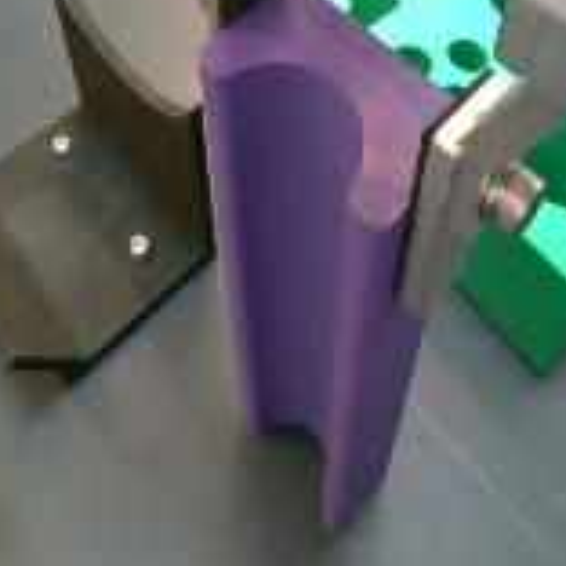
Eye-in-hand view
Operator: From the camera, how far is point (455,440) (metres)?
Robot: 0.253 m
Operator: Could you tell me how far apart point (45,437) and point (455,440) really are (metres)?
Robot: 0.183 m
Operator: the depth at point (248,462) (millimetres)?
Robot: 248 mm
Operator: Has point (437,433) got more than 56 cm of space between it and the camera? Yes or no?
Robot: No
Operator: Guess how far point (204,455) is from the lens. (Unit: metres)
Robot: 0.249 m
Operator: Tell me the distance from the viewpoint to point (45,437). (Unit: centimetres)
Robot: 25.2 cm
